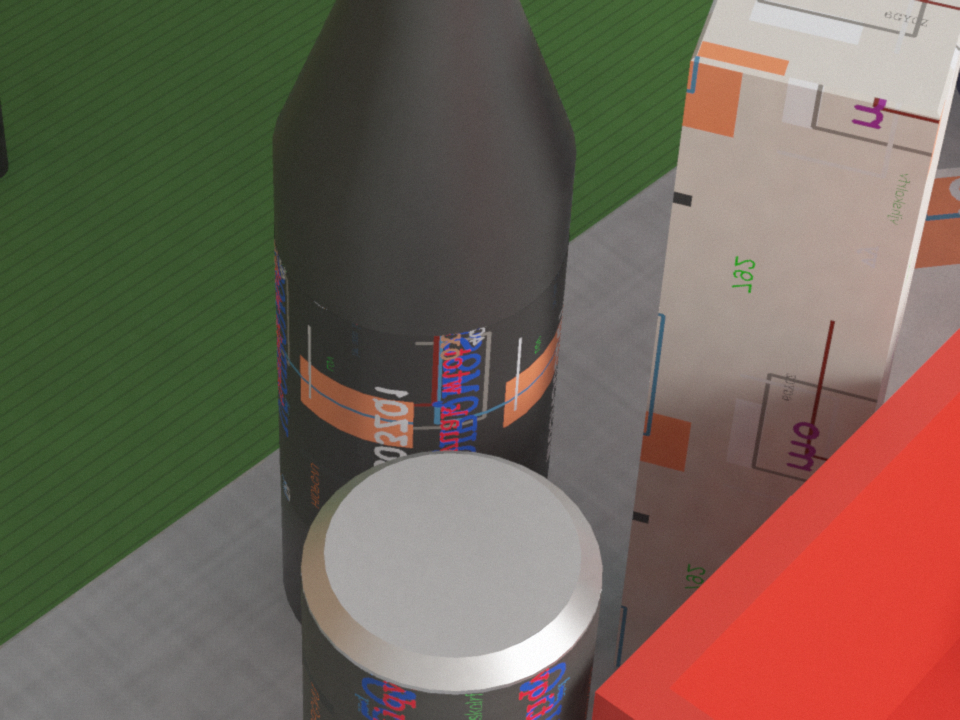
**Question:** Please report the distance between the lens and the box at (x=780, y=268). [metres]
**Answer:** 0.525 metres.

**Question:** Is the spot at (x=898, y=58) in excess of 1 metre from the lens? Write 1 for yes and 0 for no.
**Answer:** 0

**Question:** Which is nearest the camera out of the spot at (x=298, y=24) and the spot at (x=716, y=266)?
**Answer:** The spot at (x=716, y=266).

